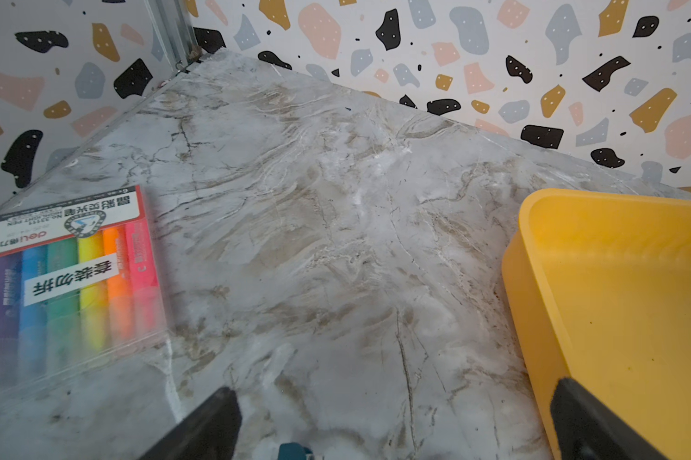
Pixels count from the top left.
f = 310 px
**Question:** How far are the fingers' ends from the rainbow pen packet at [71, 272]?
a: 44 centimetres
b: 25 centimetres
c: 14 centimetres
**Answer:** b: 25 centimetres

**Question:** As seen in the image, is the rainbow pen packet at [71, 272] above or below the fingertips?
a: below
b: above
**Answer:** b: above

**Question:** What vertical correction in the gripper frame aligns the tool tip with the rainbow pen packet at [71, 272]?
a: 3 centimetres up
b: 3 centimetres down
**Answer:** b: 3 centimetres down

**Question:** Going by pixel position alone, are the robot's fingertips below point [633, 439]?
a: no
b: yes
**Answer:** a: no

